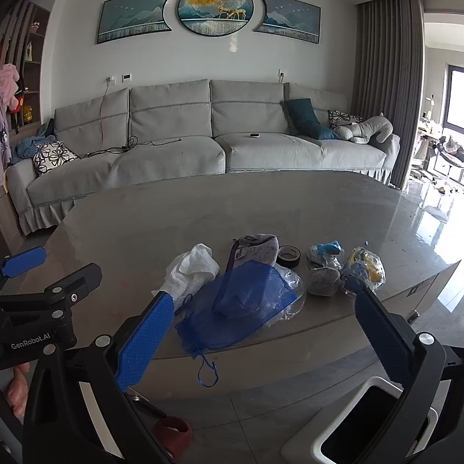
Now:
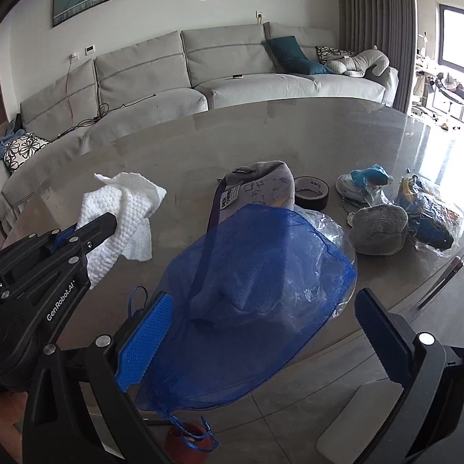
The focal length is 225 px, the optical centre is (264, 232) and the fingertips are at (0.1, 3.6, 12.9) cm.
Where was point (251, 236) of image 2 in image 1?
[251, 275]
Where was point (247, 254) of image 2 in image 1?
[249, 283]
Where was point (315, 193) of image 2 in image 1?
[292, 256]
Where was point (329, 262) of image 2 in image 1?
[286, 293]
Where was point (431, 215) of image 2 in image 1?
[356, 275]
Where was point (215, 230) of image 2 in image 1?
[231, 271]
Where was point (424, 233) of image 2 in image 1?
[349, 285]
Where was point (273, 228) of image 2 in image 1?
[261, 273]
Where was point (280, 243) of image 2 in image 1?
[264, 281]
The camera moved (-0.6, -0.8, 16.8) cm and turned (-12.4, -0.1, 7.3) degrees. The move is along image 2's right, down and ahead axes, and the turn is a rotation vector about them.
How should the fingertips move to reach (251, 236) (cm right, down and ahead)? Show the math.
Match in image 1: (251, 275)
Lens distortion: small
Corrected for the turn = (251, 275) rotated by (12.4, 0.1, -7.3) degrees = (254, 227)
Parallax in y = 227 - 236 = -9 px, too small to triangulate
Depth ≈ 13.5 cm
Right of the camera = (x - centre x) * depth / focal length = (251 - 264) * 13.5 / 225 = -0.8 cm
Down from the camera = (y - centre y) * depth / focal length = (236 - 232) * 13.5 / 225 = 0.2 cm
From the fingertips = (right, down, depth) - fingertips = (-0.8, 0.2, 13.5) - (0.1, 3.6, 12.9) = (-0.9, -3.4, 0.6) cm
Between the fingers? no
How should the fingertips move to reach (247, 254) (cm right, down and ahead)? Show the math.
Match in image 1: (249, 283)
Lens distortion: too large to triangulate
Depth ≈ 12.2 cm
Right of the camera = (x - centre x) * depth / focal length = (247 - 264) * 12.2 / 225 = -0.9 cm
Down from the camera = (y - centre y) * depth / focal length = (254 - 232) * 12.2 / 225 = 1.2 cm
From the fingertips = (right, down, depth) - fingertips = (-0.9, 1.2, 12.2) - (0.1, 3.6, 12.9) = (-1.0, -2.4, -0.7) cm
Between the fingers? no
